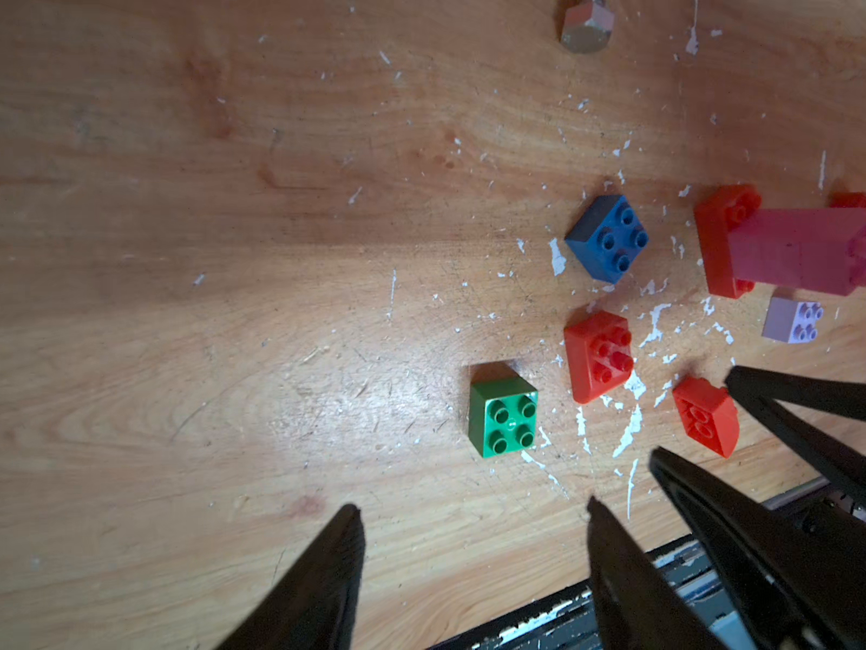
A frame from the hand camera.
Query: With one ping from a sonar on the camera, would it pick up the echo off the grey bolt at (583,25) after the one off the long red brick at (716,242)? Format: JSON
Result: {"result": "no"}
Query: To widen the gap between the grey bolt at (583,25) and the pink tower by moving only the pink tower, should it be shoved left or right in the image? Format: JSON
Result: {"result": "right"}
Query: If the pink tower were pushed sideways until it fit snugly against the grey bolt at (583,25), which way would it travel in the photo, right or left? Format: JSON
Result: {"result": "left"}
